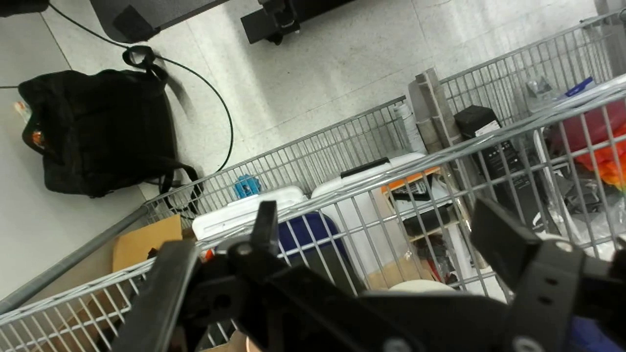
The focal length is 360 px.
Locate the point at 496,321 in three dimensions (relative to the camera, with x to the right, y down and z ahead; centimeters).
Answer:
(4.2, 3.4, 8.3)

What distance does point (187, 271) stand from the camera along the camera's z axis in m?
0.102

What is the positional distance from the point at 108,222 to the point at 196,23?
62.1cm

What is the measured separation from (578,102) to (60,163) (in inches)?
36.42

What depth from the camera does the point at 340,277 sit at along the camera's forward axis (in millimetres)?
830

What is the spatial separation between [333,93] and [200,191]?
524mm

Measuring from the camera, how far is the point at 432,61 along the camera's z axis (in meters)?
1.017

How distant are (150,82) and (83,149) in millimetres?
252

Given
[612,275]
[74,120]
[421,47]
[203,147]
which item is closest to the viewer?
[612,275]

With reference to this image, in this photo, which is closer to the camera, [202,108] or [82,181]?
[82,181]

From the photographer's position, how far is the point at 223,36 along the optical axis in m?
1.054

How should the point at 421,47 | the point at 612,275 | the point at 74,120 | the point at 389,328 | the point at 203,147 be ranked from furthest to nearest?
the point at 203,147, the point at 421,47, the point at 74,120, the point at 612,275, the point at 389,328

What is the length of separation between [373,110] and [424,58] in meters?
0.229

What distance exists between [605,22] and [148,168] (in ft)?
3.976

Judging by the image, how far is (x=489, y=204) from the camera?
0.149m

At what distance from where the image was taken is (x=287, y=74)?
1.066 metres

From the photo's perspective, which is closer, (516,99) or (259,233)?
(259,233)

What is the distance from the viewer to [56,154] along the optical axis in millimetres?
778

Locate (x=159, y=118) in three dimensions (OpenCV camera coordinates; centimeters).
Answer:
(-42.2, -16.1, 99.2)

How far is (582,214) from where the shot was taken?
2.742 feet

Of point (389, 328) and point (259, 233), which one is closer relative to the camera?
point (389, 328)

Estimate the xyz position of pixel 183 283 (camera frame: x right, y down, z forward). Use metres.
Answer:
(-0.035, 0.029, 0.097)

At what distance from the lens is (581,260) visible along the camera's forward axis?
0.110 m
